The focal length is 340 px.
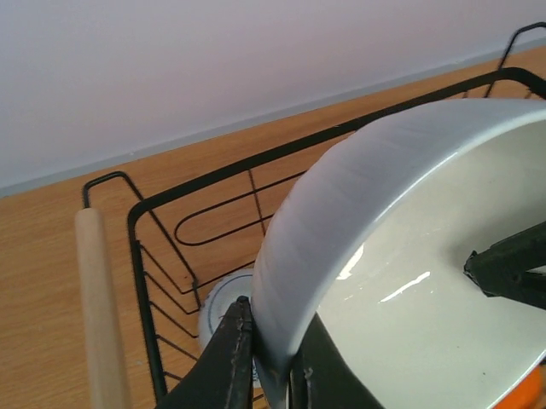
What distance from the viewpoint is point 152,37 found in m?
0.427

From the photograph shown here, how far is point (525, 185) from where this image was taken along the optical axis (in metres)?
0.112

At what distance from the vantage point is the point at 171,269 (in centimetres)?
42.0

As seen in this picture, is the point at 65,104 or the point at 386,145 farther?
the point at 65,104

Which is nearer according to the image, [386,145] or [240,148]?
[386,145]

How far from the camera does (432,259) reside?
0.136 m

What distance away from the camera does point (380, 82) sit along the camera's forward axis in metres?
0.605

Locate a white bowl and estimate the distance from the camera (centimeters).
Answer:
[409, 213], 12.7 centimeters

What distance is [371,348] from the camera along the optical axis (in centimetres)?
13.0

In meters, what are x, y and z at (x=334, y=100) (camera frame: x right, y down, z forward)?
(0.114, -0.179, 0.586)

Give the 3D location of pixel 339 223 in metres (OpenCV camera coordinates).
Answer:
(0.014, 0.004, 0.067)

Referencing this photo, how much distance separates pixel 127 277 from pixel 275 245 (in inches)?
15.42

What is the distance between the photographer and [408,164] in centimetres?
6.6

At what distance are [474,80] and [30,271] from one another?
0.580 metres

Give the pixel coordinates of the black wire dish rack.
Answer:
(213,183)

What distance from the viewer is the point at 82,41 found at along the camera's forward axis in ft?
1.331

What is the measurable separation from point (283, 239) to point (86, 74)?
47.1 cm

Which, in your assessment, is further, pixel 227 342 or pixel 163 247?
pixel 163 247

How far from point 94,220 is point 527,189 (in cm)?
24.3
